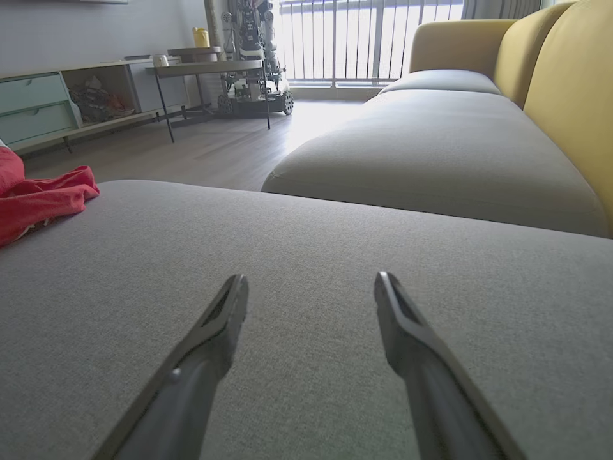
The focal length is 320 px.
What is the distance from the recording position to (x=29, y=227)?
12.18 inches

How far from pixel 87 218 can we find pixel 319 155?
0.379 meters

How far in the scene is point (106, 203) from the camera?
0.372 m

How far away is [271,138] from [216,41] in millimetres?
1423

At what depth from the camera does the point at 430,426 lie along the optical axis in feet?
0.217

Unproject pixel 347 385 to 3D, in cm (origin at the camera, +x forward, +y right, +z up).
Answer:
(15.3, 2.0, -7.5)

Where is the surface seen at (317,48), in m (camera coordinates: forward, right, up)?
(3.141, 0.114, 1.820)

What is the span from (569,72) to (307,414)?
96.1 centimetres

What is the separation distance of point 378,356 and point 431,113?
0.802m

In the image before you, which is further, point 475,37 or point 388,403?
point 475,37

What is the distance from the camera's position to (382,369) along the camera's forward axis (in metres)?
0.159

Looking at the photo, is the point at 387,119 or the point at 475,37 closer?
the point at 387,119

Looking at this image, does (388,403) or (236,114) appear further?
(236,114)

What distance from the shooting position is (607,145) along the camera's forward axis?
0.497 m

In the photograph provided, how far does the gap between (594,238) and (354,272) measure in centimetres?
21.9

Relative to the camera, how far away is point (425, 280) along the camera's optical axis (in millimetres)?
220

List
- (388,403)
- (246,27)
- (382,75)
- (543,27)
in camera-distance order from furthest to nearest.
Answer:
(382,75), (246,27), (543,27), (388,403)

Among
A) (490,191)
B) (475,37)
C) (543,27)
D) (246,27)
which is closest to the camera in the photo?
(490,191)

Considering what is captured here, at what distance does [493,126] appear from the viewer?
2.214 feet

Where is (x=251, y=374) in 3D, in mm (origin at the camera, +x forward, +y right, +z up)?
(162, -28, -74)

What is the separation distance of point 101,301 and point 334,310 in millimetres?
160

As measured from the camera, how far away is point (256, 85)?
261.3 centimetres

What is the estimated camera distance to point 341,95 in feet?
10.409
